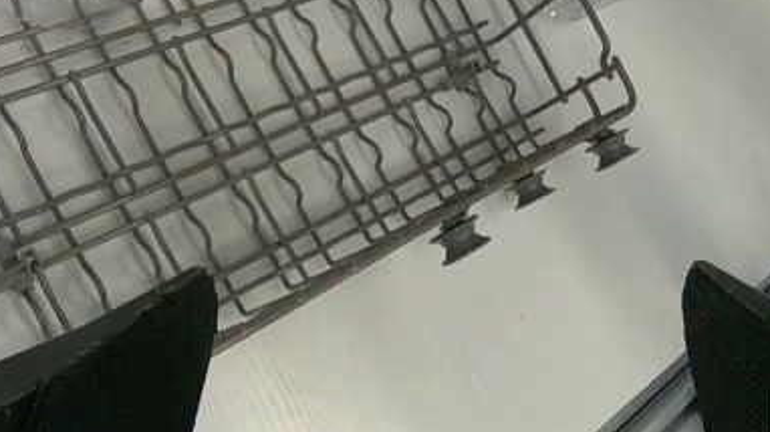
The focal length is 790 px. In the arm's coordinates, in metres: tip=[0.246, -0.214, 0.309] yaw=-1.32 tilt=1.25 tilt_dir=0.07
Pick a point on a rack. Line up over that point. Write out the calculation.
Rack: pixel (3, 178)
Where the gripper would land: (172, 388)
Offset right in the picture ≈ -0.091 m
Offset up in the picture ≈ 0.096 m
Picture right, in the arm's axes = (cos(yaw), sin(yaw)) = (cos(-1.32), sin(-1.32)) = (0.248, -0.969)
Picture up, in the arm's axes = (-sin(yaw), cos(yaw)) = (0.969, 0.248)
Move = offset right * picture right + offset up * picture up = -0.091 * (0.248, -0.969) + 0.096 * (0.969, 0.248) = (0.070, 0.112) m
New position = tip + move = (0.246, -0.214) + (0.070, 0.112) = (0.316, -0.102) m
Length of the move = sqrt(0.070^2 + 0.112^2) = 0.132 m
Lined up before the move (within 0.02 m)? 0.132 >= 0.02, so no
